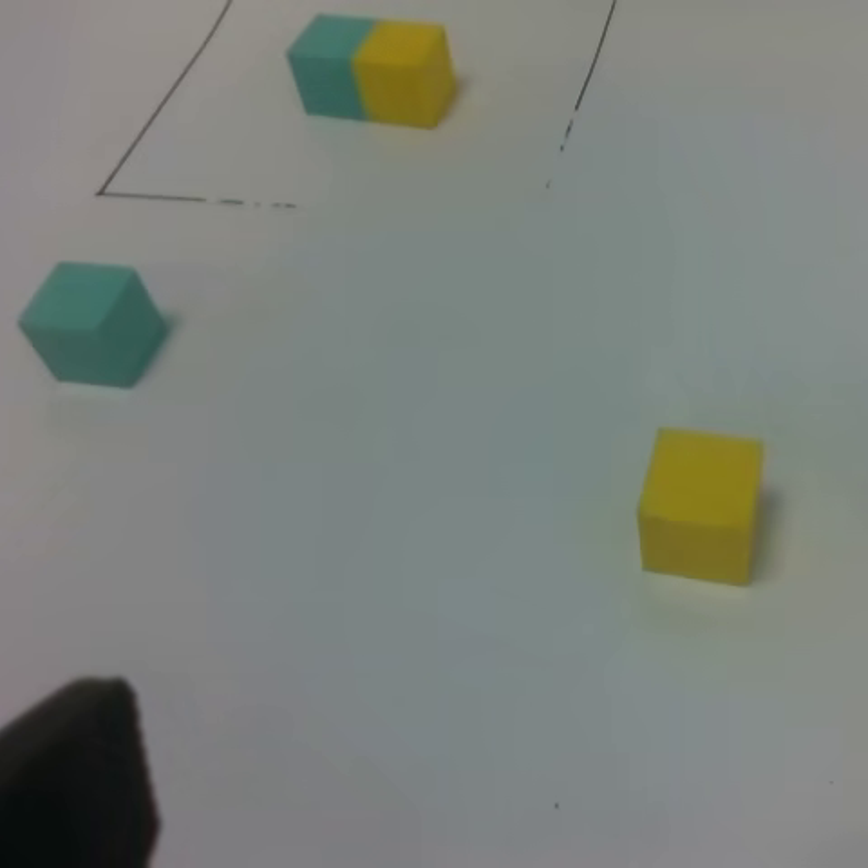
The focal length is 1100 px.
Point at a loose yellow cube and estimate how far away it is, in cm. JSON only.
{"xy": [698, 505], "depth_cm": 38.5}
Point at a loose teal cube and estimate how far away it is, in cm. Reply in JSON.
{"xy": [93, 324], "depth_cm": 47.2}
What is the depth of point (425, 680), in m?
0.393
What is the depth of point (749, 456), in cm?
39.6
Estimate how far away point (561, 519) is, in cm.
43.1
